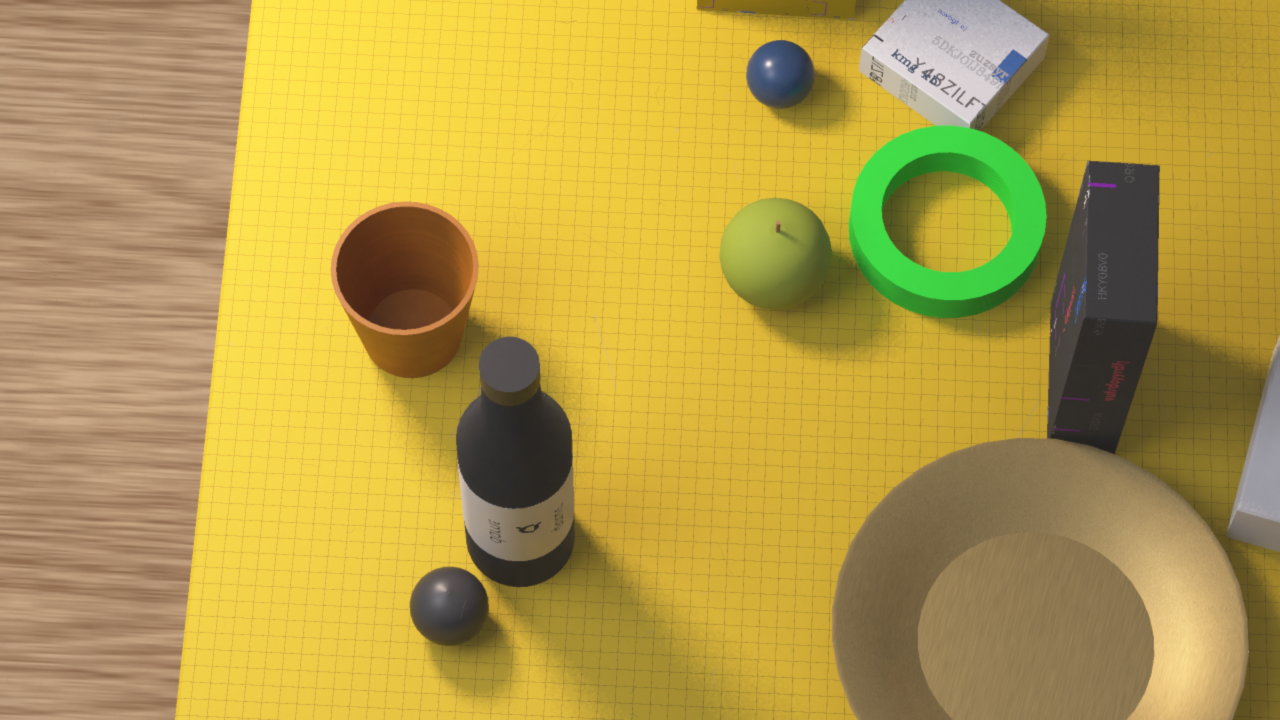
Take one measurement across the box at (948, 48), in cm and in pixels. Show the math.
Physical span ≈ 8.3 cm
Opposite edges: (895, 11), (1011, 93)
Span in pixels = √((1011 - 895)² + (93 - 11)²) = 142 px
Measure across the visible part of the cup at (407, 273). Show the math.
Physical span ≈ 9.5 cm
Opposite edges: (373, 209), (452, 357)
Span in pixels = √((452 - 373)² + (357 - 209)²) = 168 px
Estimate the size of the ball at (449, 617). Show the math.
Physical span ≈ 4.2 cm
Opposite edges: (449, 566), (449, 645)
Span in pixels = 645 - 566 = 79 px
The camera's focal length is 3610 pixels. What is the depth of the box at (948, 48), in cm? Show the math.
Depth = focal length × physical span / span in pixels = 3610 × 8.3 / 142 = 211.0 cm
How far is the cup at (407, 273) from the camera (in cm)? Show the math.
Depth = focal length × physical span / span in pixels = 3610 × 9.5 / 168 = 204.1 cm
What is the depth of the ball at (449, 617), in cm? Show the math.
Depth = focal length × physical span / span in pixels = 3610 × 4.2 / 79 = 191.9 cm
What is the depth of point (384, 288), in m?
2.031
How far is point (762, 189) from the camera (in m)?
2.073
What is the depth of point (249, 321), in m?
2.037
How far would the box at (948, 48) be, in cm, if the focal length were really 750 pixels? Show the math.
Depth = focal length × physical span / span in pixels = 750 × 8.3 / 142 = 43.8 cm
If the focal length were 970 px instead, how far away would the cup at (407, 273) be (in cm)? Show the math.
Depth = focal length × physical span / span in pixels = 970 × 9.5 / 168 = 54.9 cm
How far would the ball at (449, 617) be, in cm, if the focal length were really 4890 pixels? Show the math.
Depth = focal length × physical span / span in pixels = 4890 × 4.2 / 79 = 260.0 cm
